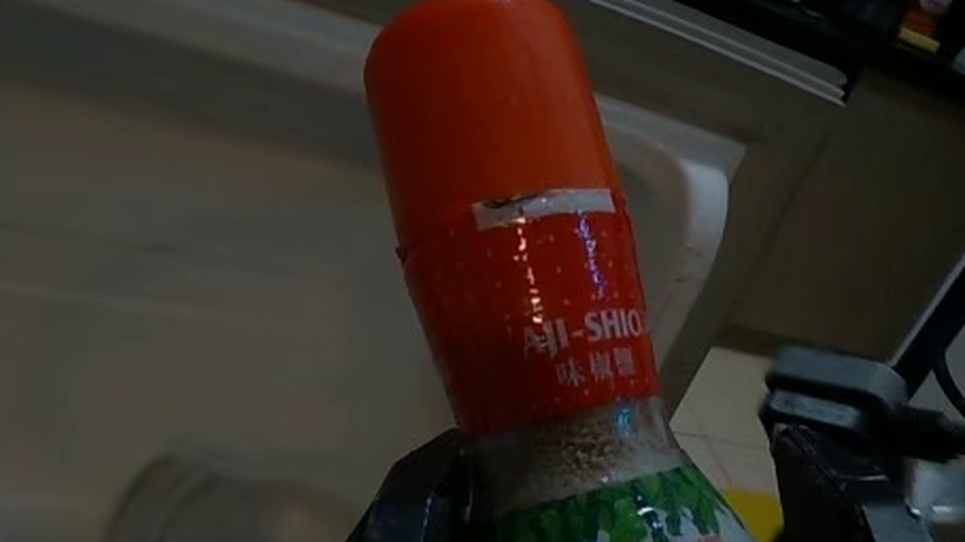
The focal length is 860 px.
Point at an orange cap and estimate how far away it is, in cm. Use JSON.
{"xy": [479, 81], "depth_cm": 8.9}
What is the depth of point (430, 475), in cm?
8.8
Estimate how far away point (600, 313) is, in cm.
8.8
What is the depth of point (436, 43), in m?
0.090
